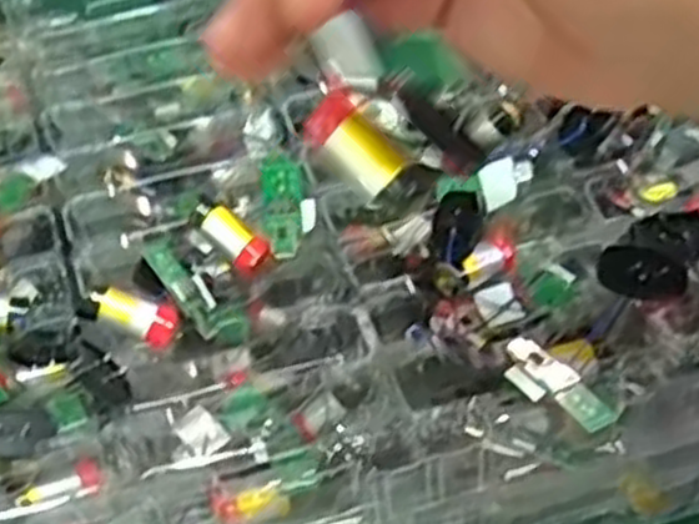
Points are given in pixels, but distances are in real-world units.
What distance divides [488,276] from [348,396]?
0.252 feet

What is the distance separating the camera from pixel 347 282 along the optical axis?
1.370 ft

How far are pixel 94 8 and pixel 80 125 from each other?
3.30 inches

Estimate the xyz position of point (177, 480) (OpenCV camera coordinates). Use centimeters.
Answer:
(-6.6, 8.4, 35.5)

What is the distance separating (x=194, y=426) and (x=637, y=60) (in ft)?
0.73

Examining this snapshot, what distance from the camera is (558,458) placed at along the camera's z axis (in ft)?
1.19

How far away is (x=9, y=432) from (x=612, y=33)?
9.66 inches

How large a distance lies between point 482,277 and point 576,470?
8.6 centimetres

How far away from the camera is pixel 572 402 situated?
1.123ft

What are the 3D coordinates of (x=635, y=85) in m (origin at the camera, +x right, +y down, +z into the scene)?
(0.071, -0.044, 0.250)

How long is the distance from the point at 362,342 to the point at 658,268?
114 mm

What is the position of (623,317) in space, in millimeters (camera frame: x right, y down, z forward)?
(110, 23, 398)

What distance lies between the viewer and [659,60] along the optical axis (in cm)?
23.7

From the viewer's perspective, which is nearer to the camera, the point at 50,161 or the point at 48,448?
the point at 48,448

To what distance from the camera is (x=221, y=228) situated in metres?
0.39

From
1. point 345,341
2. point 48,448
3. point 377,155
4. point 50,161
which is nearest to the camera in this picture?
point 377,155

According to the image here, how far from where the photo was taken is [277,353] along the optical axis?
38.8cm

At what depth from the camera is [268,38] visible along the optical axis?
8.16 inches

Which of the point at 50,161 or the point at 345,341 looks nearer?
the point at 345,341

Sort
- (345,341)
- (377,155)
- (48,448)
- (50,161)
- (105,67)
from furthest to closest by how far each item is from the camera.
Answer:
(105,67) → (50,161) → (345,341) → (48,448) → (377,155)

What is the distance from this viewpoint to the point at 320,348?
38.7cm

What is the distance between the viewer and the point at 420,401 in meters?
0.37

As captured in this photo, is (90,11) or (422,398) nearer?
(422,398)
